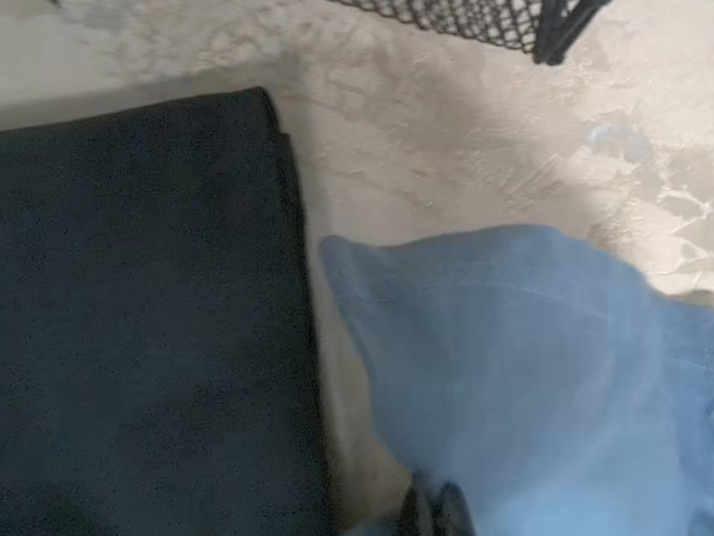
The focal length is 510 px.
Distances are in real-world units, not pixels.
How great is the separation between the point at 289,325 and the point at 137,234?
0.059 m

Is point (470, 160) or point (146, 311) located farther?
point (470, 160)

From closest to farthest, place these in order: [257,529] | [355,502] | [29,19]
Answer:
[257,529] → [355,502] → [29,19]

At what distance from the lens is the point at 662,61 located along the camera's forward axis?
0.221 metres

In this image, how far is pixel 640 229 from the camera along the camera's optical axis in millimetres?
214

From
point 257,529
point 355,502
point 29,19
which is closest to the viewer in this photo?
point 257,529

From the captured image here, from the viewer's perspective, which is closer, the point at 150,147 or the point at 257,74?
the point at 150,147

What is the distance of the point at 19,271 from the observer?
191 millimetres

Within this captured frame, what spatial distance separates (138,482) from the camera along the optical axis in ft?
0.610

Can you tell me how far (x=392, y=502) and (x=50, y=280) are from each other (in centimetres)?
14.3

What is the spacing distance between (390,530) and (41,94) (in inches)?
8.32

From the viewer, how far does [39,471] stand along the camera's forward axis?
18.7 cm

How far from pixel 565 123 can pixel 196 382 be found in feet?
0.592

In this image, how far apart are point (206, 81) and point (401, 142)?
87mm

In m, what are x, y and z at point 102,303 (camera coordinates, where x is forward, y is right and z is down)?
(0.189, -0.083, 0.010)

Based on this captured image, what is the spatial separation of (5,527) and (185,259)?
0.092 metres

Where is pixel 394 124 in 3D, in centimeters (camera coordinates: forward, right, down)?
(22.2, 1.7, -6.0)

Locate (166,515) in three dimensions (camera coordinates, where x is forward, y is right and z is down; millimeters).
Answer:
(186, -59, 74)

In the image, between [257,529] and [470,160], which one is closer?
[257,529]

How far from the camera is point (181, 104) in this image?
0.197 metres

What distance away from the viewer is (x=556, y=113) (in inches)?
8.66

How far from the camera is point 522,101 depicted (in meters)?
0.221

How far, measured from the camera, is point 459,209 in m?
0.217
